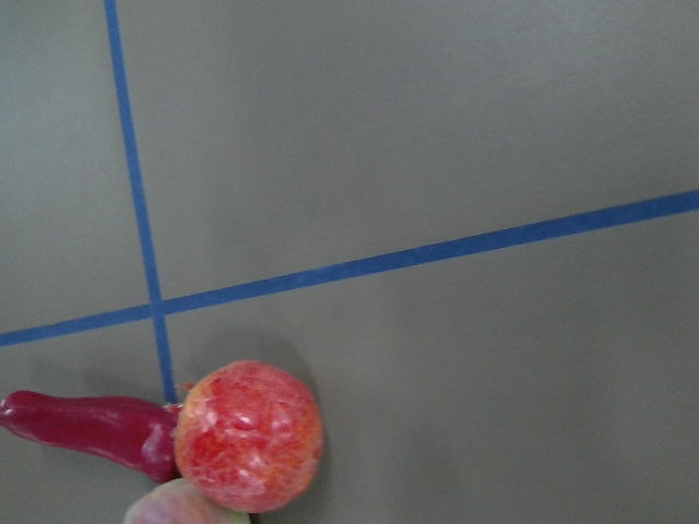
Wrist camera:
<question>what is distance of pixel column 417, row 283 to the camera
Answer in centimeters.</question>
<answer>That's 29.3 cm.</answer>
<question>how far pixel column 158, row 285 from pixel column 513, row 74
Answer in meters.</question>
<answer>roughly 0.263 m</answer>
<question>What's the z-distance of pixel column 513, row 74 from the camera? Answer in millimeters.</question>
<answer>282 mm from the camera.</answer>
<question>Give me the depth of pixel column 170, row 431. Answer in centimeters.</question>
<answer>Its depth is about 30.7 cm.</answer>
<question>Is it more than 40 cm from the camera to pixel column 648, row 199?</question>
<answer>No.</answer>
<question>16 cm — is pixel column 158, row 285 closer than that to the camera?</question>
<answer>No.</answer>
